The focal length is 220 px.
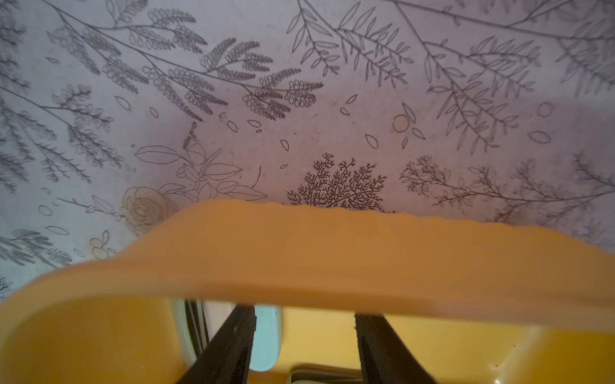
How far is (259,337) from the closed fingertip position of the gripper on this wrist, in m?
0.063

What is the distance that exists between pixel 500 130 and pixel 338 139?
7.6 cm

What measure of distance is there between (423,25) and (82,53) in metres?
0.148

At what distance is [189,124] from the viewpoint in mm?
100

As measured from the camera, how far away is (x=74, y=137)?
10.7 centimetres

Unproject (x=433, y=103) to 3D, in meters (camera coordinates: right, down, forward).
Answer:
(0.058, -0.037, 0.097)

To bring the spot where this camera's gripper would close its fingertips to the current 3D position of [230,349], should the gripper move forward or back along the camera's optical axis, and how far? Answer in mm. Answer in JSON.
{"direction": "back", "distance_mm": 28}

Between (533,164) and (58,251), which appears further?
(58,251)

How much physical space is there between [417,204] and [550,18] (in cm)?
8.6

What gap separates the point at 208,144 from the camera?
10.3 centimetres

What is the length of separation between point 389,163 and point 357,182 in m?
0.017

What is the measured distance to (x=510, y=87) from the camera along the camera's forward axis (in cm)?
9.5

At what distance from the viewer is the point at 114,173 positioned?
111 millimetres

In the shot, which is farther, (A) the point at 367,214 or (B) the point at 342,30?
(A) the point at 367,214

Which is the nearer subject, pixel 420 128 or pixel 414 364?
pixel 414 364

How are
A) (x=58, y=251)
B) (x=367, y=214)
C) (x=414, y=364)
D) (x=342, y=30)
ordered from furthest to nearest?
(x=58, y=251)
(x=367, y=214)
(x=342, y=30)
(x=414, y=364)

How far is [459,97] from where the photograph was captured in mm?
96

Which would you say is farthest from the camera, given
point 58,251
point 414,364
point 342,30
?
point 58,251

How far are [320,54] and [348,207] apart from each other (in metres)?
0.067

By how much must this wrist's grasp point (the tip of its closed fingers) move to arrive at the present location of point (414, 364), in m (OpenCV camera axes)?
(0.031, -0.004, -0.034)

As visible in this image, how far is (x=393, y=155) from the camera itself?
10.4 centimetres

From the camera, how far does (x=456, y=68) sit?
92 millimetres

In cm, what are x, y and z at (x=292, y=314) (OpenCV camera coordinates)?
(-0.7, 7.5, 14.0)

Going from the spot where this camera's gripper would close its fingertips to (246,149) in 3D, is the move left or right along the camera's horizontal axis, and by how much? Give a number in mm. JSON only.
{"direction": "left", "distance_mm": 28}

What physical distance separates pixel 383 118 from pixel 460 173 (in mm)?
48

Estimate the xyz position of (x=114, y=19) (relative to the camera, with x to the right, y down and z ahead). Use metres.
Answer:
(-0.080, -0.068, 0.091)

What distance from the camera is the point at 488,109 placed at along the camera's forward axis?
0.320 feet
